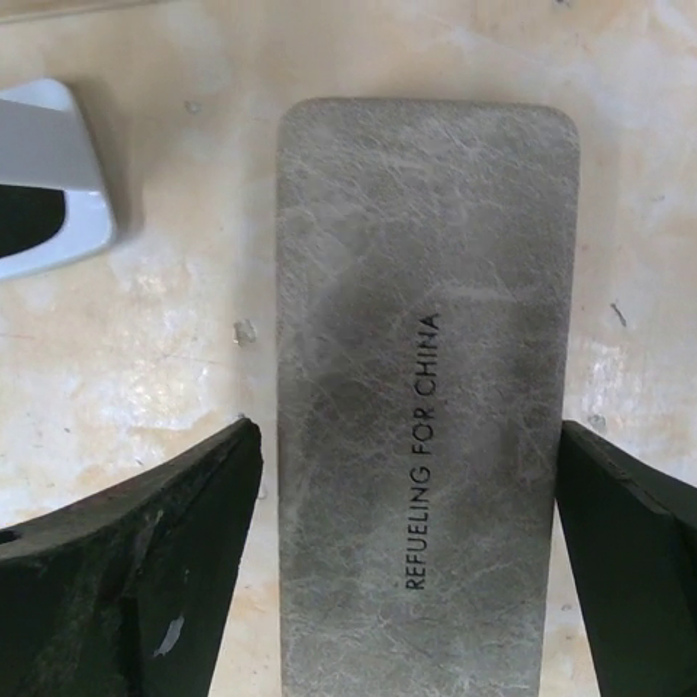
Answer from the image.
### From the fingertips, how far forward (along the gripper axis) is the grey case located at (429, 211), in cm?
~2.1 centimetres.

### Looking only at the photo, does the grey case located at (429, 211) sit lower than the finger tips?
No.

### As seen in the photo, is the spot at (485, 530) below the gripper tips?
Yes.

